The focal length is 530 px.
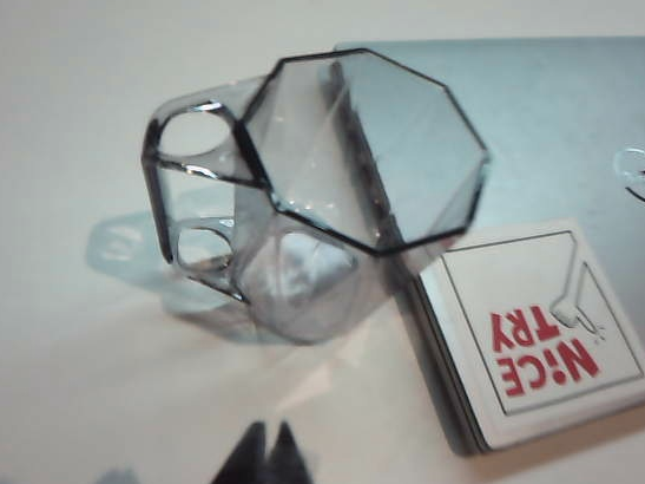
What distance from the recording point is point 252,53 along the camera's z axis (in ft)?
1.03

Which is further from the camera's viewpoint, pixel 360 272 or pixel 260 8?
pixel 260 8

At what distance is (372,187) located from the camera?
27.2 centimetres

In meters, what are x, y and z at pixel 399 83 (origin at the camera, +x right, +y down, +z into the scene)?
(0.027, -0.055, 0.185)

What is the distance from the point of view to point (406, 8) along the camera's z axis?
0.37 meters

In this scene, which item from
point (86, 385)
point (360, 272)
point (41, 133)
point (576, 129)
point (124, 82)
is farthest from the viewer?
point (576, 129)

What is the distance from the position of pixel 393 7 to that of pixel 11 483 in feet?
1.12

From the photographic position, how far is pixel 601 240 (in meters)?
0.28

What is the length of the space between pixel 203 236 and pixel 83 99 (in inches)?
3.83

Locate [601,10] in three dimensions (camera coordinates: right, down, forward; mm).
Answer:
(224, -186, 426)

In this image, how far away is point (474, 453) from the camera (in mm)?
232

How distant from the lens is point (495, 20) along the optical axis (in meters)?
0.39

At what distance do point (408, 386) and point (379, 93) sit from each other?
0.13 metres

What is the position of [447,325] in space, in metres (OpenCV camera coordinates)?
(0.055, 0.036, 0.234)

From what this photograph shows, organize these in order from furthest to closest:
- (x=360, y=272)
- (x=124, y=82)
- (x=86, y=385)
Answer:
(x=124, y=82)
(x=86, y=385)
(x=360, y=272)

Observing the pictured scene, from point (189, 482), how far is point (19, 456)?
0.199 feet

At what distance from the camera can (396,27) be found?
0.36 m

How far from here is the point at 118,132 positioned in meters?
0.27

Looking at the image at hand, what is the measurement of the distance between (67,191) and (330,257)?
15.1 centimetres

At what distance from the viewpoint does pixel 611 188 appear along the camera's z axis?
298 millimetres

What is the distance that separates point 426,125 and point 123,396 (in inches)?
6.09

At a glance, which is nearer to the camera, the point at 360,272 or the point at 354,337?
the point at 360,272

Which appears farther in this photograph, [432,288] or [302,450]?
[432,288]
